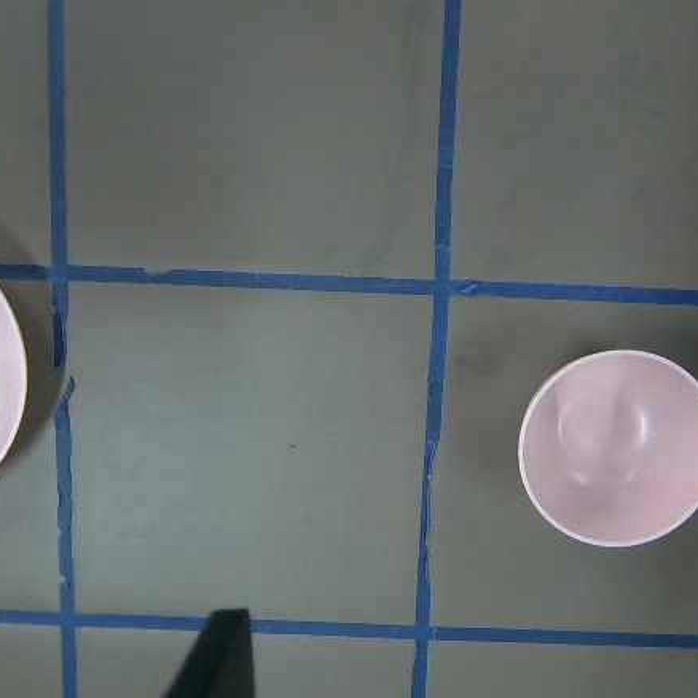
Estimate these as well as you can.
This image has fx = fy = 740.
**distance from fingertips to the bowl at [622, 440] (metres)? Answer in JSON.**
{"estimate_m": 0.359}

